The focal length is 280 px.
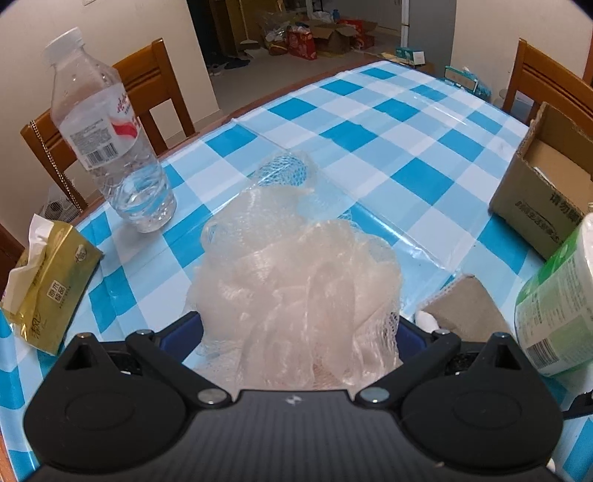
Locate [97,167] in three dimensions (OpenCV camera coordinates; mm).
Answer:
(-165, -69, 183)

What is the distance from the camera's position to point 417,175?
27.5cm

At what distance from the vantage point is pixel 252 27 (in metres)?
2.60

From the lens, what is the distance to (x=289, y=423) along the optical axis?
5.1 cm

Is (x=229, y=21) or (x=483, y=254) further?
(x=229, y=21)

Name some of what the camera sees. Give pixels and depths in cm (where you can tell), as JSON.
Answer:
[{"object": "table", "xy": [426, 156], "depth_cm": 29.2}, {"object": "cardboard box", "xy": [537, 185]}, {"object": "water bottle", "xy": [108, 137]}, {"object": "pale mesh puff", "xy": [297, 289]}, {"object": "gold tissue pack", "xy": [48, 289]}]

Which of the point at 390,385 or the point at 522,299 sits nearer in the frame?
the point at 390,385

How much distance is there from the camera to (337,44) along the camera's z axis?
2.37 m

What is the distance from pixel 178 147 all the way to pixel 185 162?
50mm

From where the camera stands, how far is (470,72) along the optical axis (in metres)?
1.18

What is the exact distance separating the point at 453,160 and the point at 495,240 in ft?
0.39

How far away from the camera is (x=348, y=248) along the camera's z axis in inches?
5.66

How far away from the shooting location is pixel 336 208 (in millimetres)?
259

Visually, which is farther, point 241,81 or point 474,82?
point 241,81

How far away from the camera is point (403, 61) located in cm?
139.1

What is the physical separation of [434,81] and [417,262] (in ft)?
1.43

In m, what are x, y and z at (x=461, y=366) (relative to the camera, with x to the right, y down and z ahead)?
(0.059, 0.041, 0.078)

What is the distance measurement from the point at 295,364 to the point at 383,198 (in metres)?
0.20
